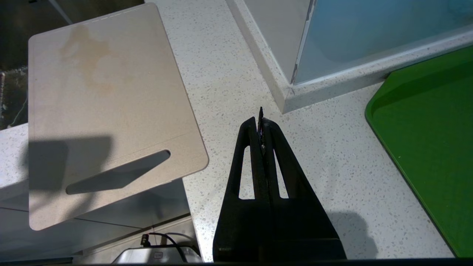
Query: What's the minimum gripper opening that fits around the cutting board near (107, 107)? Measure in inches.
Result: roughly 9.7 in
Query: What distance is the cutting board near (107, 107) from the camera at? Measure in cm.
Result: About 37.6 cm.
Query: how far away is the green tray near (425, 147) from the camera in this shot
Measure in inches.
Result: Close to 13.2 in.
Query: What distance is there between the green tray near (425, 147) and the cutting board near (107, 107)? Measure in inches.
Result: I get 19.0 in.
